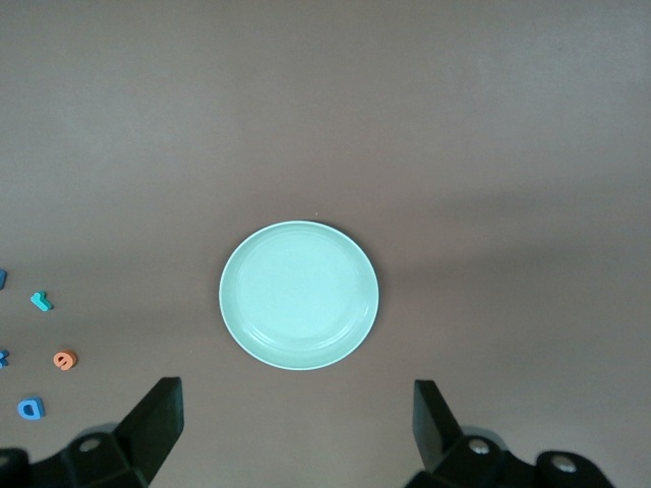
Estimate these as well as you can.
- Is a green plate visible? Return a boolean.
- True
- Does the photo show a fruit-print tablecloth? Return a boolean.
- False
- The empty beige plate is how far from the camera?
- Not in this picture
- Which of these is closer to the viewer: the spot at x=81, y=23 or the spot at x=607, y=298?
- The spot at x=81, y=23
- What's the depth of the spot at x=391, y=424 in this frame?
- 55.9 cm
